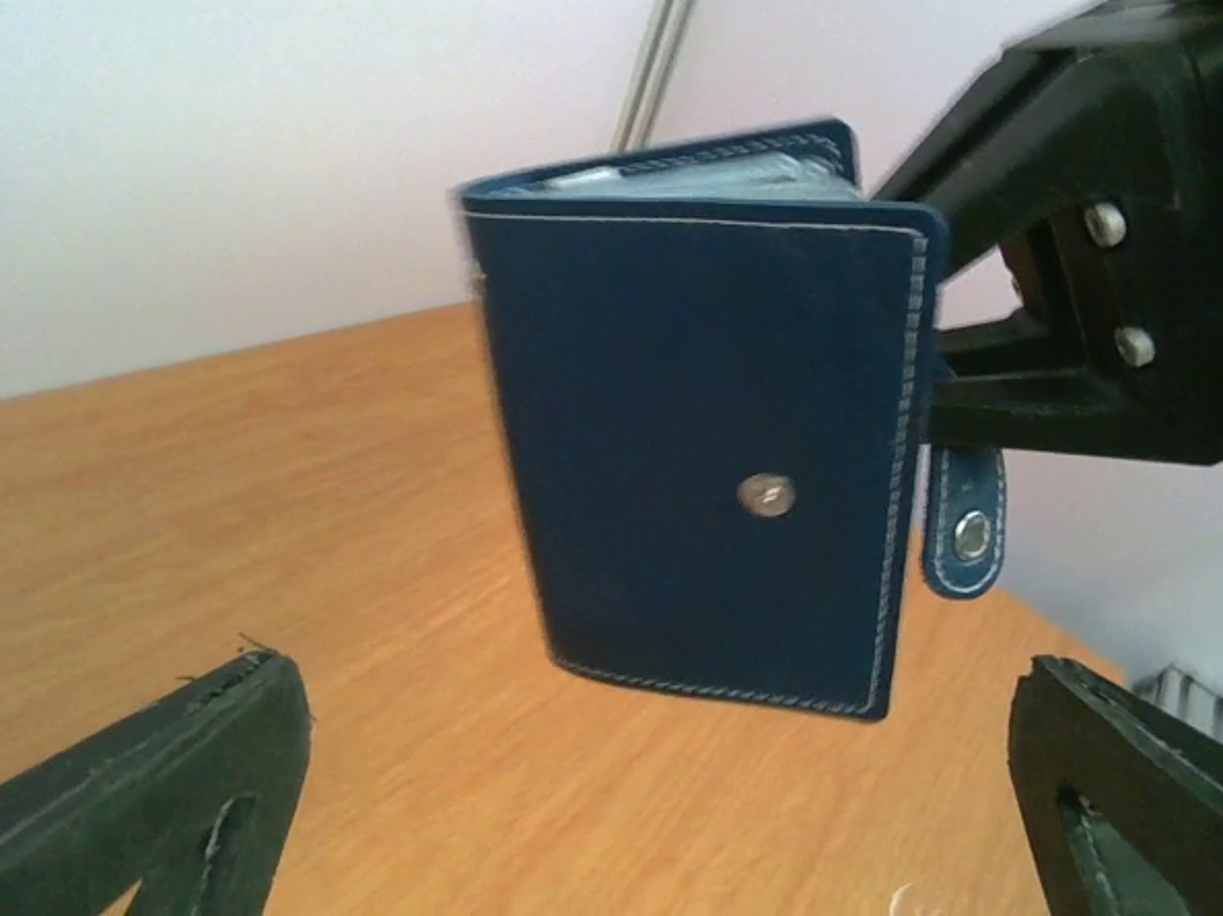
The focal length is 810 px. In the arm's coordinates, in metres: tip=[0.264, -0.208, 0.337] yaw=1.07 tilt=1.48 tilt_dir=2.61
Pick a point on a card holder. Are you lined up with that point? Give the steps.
Card holder: at (715, 361)
Where the gripper would land, going straight down: below the image
Error right in the image ≈ 0.002 m
Error up in the image ≈ 0.050 m
Image right, in the arm's axes = (cos(yaw), sin(yaw)) = (cos(1.07), sin(1.07)) = (0.480, 0.877)
Image up, in the arm's axes = (-sin(yaw), cos(yaw)) = (-0.877, 0.480)
Move = error right × image right + error up × image up = 0.002 × (0.480, 0.877) + 0.050 × (-0.877, 0.480) = (-0.043, 0.026) m
Goal = tip + move = (0.264, -0.208) + (-0.043, 0.026) = (0.221, -0.182) m
Distance to move = √((-0.043)² + 0.026²) = 0.050 m
Lined up (within 0.02 m)? 0.050 ≥ 0.02, so no
